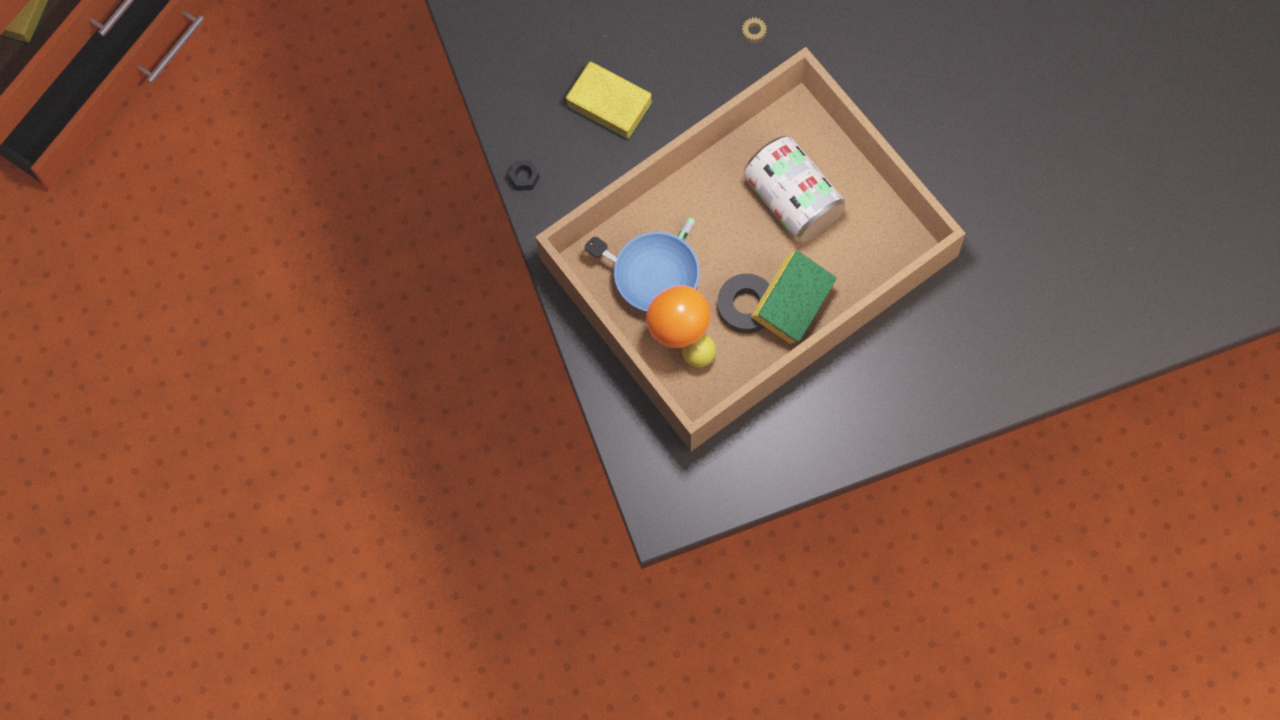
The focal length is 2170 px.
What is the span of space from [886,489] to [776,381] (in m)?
0.773

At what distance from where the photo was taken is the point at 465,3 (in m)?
2.712

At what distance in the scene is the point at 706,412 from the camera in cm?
253.9

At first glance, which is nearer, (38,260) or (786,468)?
(786,468)

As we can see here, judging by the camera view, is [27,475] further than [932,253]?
Yes

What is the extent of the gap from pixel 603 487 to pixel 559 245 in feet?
2.460

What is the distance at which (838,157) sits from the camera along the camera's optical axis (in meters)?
2.632

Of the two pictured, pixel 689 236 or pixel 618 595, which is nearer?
pixel 689 236

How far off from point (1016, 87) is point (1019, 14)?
9.9 centimetres

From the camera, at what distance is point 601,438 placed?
2.536 m

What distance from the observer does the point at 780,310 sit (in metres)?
2.524

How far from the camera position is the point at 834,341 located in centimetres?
254.1

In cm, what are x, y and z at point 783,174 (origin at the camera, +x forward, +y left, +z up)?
(254.9, -16.8, 21.8)

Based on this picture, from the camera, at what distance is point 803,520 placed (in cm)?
323.1

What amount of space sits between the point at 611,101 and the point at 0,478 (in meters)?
1.242

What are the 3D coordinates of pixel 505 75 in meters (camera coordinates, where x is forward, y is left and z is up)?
(2.680, 0.166, 0.351)

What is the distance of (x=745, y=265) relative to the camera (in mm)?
2593
